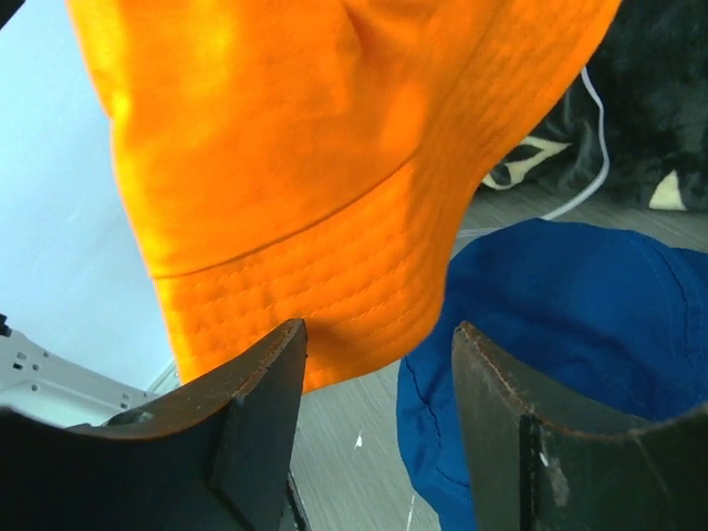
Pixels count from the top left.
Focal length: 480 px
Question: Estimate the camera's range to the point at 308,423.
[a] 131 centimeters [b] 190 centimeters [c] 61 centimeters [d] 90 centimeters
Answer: c

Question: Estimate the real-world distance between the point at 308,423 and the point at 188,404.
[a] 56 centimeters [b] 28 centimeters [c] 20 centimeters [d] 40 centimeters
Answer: a

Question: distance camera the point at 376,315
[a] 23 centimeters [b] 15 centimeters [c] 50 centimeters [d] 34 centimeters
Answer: b

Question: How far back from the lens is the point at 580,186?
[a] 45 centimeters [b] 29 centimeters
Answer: a

